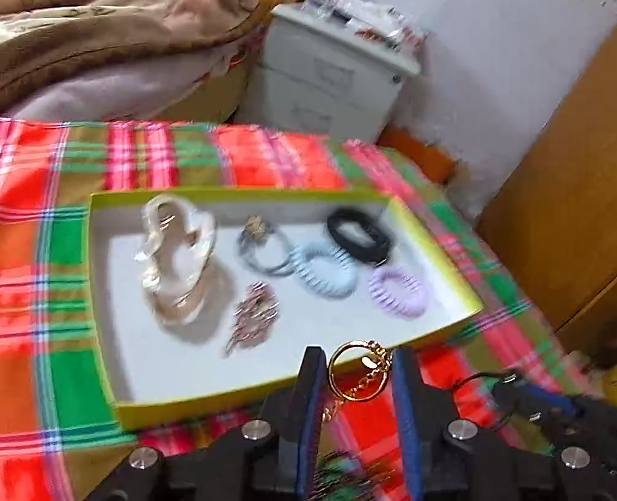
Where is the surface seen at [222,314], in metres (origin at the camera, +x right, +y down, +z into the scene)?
(-0.056, 0.041, 0.237)

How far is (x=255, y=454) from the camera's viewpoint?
7.1 cm

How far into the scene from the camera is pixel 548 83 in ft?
3.721

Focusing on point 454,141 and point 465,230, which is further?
point 454,141

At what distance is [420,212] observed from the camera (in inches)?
17.09

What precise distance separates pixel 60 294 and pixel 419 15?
138.6cm

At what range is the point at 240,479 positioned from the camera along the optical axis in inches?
2.44

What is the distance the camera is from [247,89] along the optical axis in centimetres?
95.0

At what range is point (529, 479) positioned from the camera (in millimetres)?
58

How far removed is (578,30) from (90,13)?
1.590 m

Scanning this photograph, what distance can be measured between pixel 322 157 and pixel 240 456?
0.391 meters

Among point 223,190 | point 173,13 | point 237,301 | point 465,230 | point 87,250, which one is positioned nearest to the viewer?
point 87,250

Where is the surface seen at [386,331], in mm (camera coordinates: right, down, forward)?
(59, 62, 279)

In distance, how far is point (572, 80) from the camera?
1.095 meters

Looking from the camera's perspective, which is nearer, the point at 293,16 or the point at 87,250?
the point at 87,250

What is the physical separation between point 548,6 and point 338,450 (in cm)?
153.0

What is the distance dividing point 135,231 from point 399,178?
0.348 metres

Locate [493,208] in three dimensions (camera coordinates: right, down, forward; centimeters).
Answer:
(76.9, -18.0, 142.8)

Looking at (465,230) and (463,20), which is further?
(463,20)

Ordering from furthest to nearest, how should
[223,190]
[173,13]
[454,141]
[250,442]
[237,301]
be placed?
[454,141], [173,13], [223,190], [237,301], [250,442]

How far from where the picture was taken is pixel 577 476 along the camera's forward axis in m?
0.051

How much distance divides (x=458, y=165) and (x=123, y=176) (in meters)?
1.259

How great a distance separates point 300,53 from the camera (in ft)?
2.848
